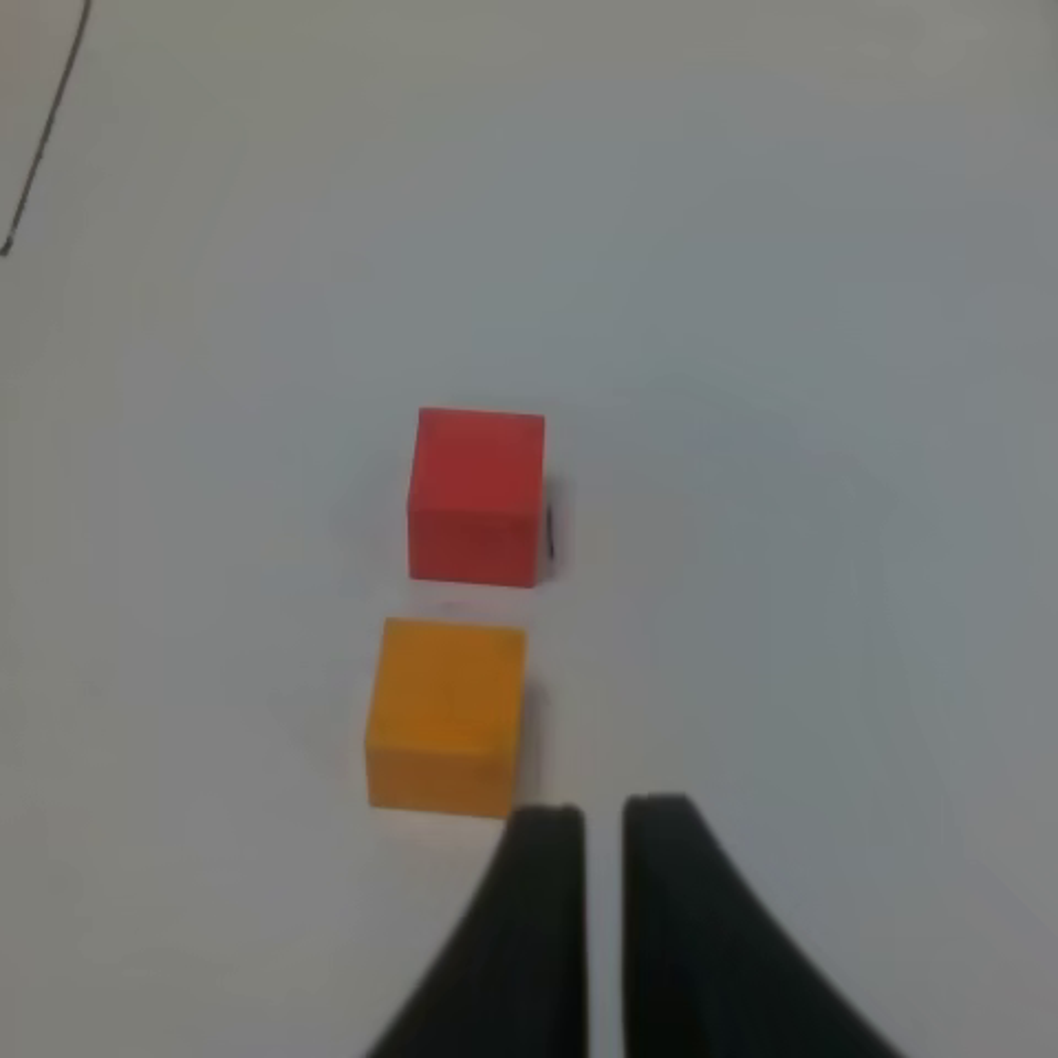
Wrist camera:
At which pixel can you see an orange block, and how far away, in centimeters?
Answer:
[441, 713], 36.1 centimeters
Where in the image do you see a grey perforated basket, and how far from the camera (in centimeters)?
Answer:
This photo doesn't show any grey perforated basket.
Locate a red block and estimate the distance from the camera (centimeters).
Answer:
[479, 497], 40.4 centimeters
